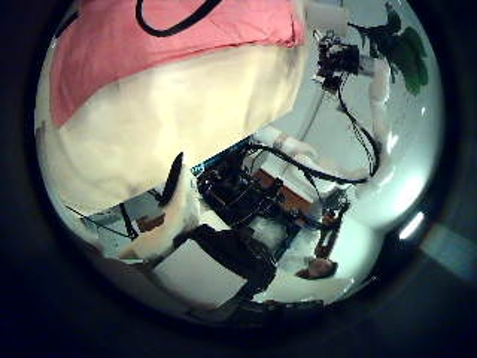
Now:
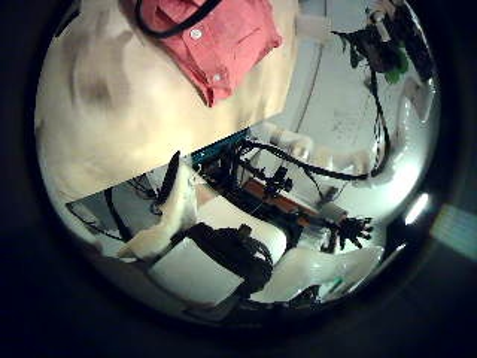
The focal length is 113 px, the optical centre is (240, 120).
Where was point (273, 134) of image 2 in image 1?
[277, 140]
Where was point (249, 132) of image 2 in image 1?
[253, 138]
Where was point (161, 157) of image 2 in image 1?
[162, 178]
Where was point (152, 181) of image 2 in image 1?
[158, 191]
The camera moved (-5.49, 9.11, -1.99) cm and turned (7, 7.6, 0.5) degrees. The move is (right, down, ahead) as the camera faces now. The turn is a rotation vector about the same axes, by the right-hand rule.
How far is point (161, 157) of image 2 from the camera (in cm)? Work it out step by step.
Match in image 1: (162, 178)
Lens distortion: too large to triangulate
Estimated depth ≈ 19.4 cm
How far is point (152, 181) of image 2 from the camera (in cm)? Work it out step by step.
Match in image 1: (158, 191)
Lens distortion: too large to triangulate
Estimated depth ≈ 21.4 cm
